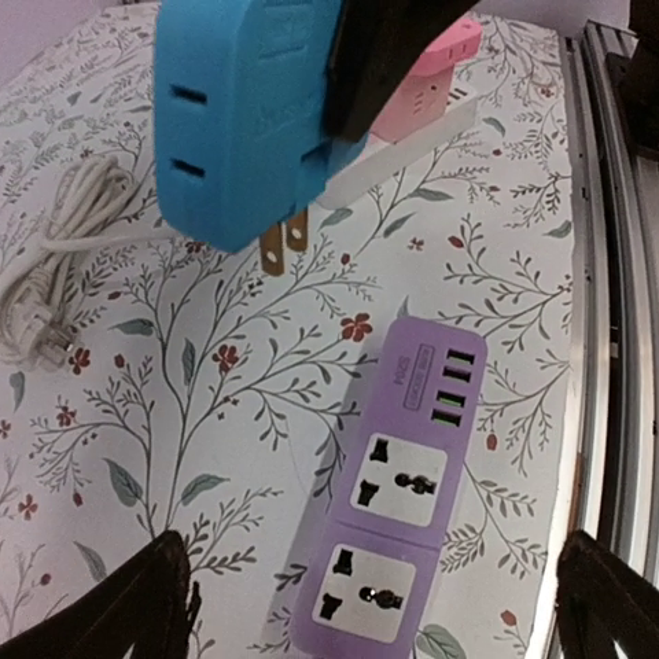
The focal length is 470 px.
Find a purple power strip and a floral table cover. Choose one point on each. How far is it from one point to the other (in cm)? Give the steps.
Purple power strip: at (368, 580), depth: about 16.4 cm
Floral table cover: at (201, 412), depth: about 23.0 cm
Offset in the image plane: about 10.3 cm
Depth offset = 23.0 - 16.4 = 6.6 cm
Distance = sqrt(offset in the image plane^2 + depth offset^2) = sqrt(10.3^2 + 6.6^2) = 12.2 cm
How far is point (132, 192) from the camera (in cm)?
31.1
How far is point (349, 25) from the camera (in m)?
0.069
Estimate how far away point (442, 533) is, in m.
0.174
